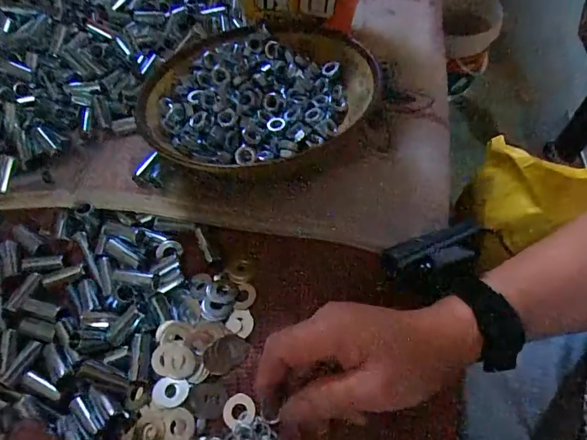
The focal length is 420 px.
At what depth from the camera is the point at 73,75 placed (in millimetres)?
415

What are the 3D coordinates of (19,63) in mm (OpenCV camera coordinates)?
(-261, -150, 403)

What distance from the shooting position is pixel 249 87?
375mm

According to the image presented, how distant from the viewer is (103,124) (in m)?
0.407

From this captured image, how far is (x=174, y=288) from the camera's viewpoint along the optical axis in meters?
0.322

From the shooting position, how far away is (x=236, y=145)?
1.134 ft

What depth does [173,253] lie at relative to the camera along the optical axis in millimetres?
336

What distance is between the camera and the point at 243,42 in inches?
15.41

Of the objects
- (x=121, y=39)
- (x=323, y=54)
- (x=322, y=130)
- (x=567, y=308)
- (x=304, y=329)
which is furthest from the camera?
(x=121, y=39)

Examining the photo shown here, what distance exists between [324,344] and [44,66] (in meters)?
0.379

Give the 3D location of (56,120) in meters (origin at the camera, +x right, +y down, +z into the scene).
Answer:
(-0.224, -0.094, 0.400)

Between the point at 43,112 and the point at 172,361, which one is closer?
the point at 172,361

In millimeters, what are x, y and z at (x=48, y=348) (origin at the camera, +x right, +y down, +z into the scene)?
(-175, 92, 303)

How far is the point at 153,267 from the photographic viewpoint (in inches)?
12.95

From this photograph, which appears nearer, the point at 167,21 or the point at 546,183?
the point at 546,183

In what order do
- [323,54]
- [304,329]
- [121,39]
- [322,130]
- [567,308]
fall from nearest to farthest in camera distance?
[304,329] → [567,308] → [322,130] → [323,54] → [121,39]

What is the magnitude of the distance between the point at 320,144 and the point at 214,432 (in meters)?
0.224

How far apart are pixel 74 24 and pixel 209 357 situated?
0.372 meters

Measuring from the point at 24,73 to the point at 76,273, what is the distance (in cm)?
21.1

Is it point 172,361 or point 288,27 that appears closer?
point 172,361

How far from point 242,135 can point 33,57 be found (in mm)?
233

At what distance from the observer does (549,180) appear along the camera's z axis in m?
0.402

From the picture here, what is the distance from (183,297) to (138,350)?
4.8cm
